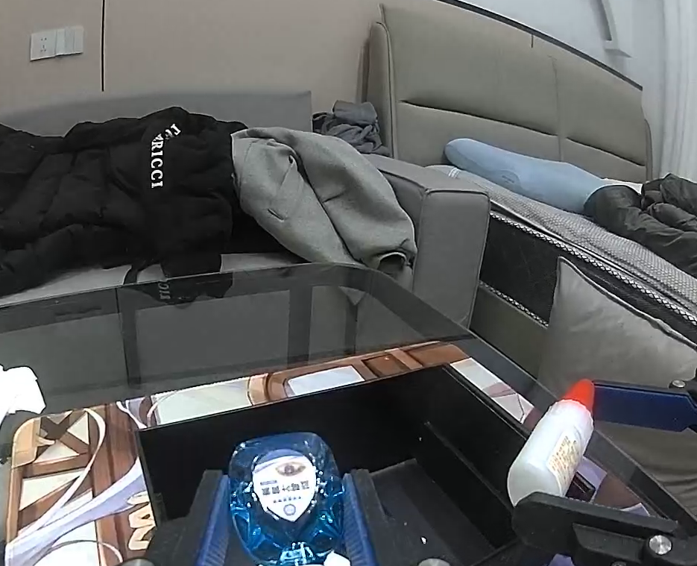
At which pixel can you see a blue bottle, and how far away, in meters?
[284,489], 0.105 meters

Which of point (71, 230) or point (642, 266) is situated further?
point (642, 266)

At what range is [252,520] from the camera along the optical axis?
101 millimetres

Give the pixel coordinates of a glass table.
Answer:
[262,318]

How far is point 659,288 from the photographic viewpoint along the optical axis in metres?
0.76

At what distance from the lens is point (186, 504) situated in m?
0.20

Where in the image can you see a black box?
[366, 459]

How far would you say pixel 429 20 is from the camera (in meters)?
1.46

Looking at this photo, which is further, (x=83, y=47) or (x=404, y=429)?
(x=83, y=47)

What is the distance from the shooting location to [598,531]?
0.335ft

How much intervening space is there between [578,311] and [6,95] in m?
1.61

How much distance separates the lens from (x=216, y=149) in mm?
814

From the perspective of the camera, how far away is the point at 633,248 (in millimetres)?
884

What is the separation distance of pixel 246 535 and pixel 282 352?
30.7cm

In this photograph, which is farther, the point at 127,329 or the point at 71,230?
the point at 71,230

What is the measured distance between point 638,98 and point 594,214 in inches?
61.81

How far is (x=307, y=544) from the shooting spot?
9.9cm

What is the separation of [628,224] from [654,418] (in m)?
1.10

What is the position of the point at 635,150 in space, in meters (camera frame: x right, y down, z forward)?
(1.607, -0.805, 2.127)

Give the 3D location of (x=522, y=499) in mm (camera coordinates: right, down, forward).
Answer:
(55, 63, 121)
